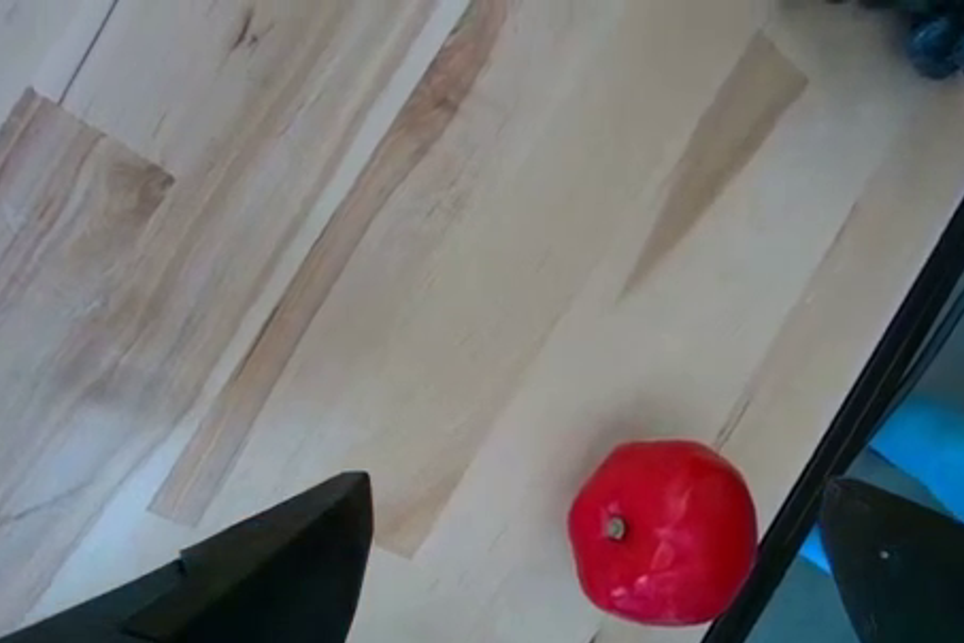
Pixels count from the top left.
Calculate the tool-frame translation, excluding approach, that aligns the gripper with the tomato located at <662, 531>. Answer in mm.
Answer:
27 mm right / 65 mm down
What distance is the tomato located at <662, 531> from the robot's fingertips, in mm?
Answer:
123 mm
